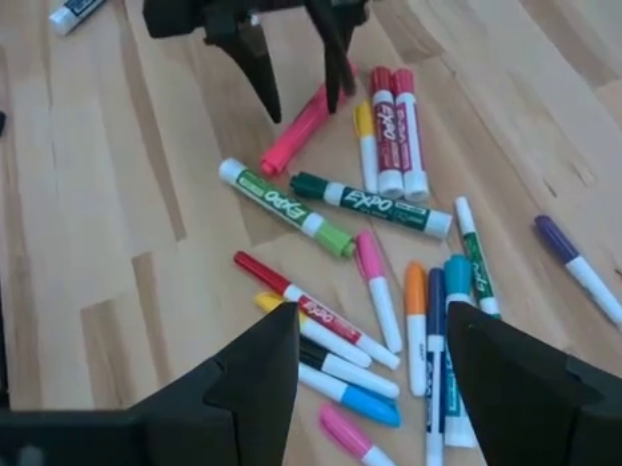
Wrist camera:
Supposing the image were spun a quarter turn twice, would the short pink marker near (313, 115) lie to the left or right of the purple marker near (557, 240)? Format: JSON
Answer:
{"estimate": "right"}
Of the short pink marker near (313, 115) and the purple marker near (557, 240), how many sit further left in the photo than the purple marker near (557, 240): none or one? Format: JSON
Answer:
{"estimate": "one"}
